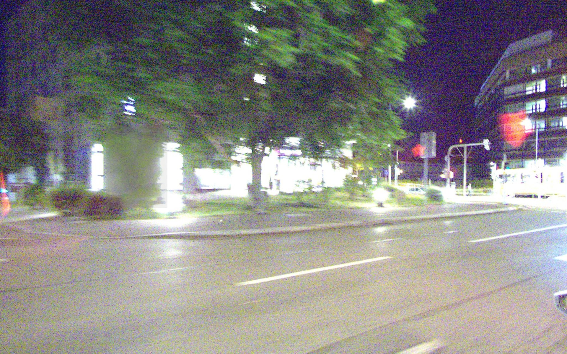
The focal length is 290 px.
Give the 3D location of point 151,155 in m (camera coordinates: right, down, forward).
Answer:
(-4.36, -0.75, 9.46)

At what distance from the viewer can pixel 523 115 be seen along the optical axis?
60514 mm

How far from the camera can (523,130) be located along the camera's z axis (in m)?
60.5

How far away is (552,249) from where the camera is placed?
19.7 ft

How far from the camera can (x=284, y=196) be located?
51.5ft

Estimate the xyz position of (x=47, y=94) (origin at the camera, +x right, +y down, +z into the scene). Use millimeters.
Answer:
(-22965, -7889, 28079)

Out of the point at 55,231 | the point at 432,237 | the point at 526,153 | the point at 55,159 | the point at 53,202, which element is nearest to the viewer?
the point at 432,237

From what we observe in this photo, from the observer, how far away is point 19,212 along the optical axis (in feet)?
41.9

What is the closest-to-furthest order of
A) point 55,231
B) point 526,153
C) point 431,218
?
point 55,231 < point 431,218 < point 526,153

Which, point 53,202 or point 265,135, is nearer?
point 265,135

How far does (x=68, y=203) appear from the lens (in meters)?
12.7

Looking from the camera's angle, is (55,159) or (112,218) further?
(55,159)

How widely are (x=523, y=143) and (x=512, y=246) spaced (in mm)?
70771

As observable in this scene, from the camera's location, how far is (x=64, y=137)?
25720 mm

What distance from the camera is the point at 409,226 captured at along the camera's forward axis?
28.3 feet

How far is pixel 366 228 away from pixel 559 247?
4.08m

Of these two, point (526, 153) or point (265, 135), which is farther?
point (526, 153)

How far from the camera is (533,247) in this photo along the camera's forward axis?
613 cm

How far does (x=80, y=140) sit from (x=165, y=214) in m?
20.5

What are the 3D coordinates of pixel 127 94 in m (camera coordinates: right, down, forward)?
(-4.02, -2.06, 7.36)

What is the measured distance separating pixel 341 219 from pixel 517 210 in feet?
33.4

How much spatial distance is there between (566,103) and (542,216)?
6193 cm

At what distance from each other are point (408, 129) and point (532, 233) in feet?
42.4
